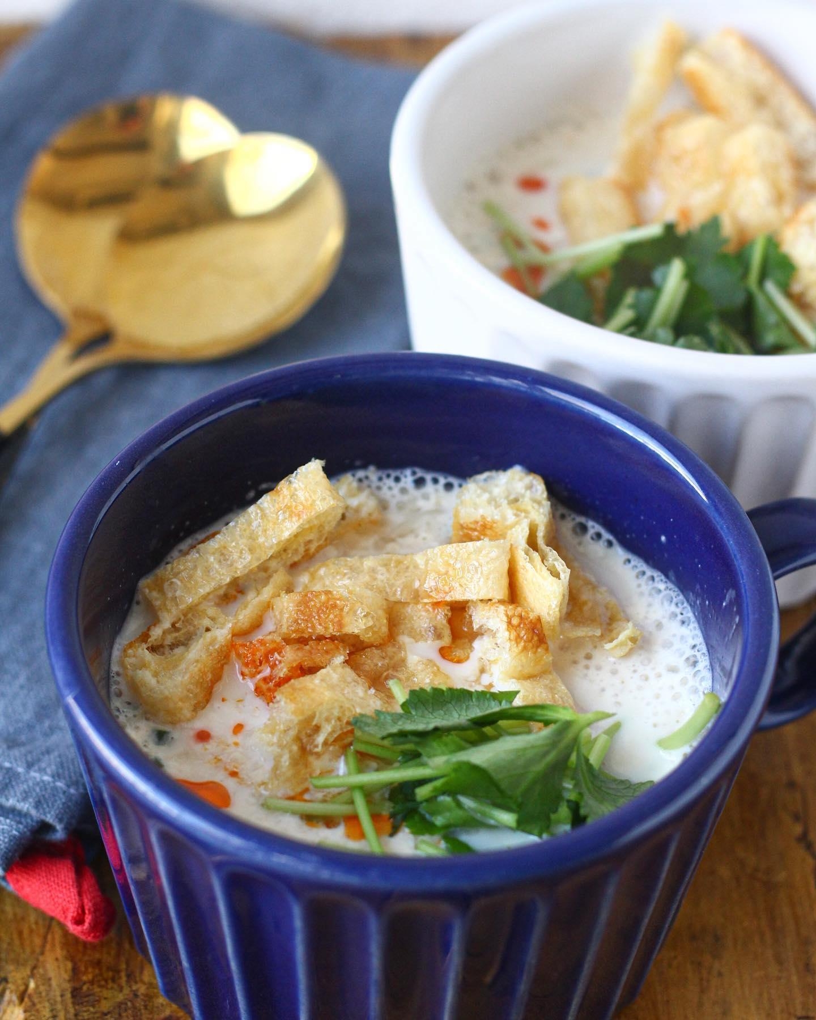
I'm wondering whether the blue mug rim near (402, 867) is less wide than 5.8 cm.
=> no
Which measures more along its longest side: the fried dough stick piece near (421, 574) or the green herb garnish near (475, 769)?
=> the green herb garnish
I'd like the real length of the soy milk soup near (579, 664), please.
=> approx. 9.0 cm
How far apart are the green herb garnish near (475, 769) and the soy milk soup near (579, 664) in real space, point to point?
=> approx. 4.5 cm
